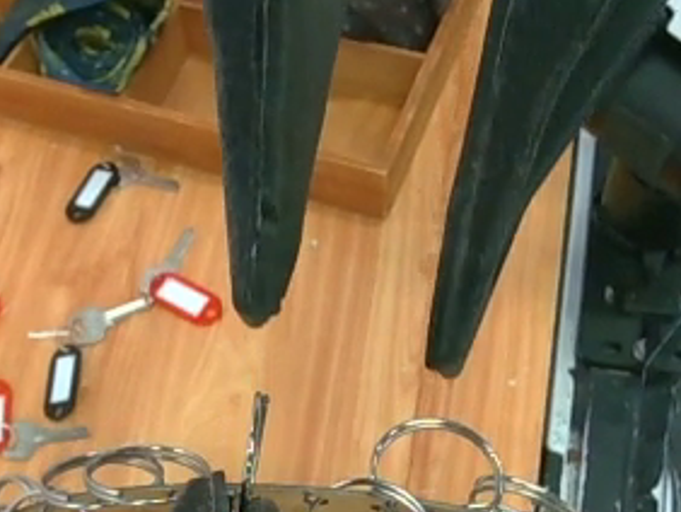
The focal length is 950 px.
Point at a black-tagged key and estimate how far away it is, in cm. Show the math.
Pixel: (63, 377)
Opposite edges: (58, 419), (67, 347)
Size in the image = √((67 - 58)² + (419 - 347)²) = 73 px
Physical size ≈ 4.4 cm
Distance = focal length · physical size / size in the image = 950 · 4.4 / 73 = 57.3 cm
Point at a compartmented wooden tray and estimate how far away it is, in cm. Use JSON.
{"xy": [385, 88], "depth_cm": 59.8}
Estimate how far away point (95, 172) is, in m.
0.62
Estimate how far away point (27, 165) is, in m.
0.63
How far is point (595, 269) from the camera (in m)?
0.54
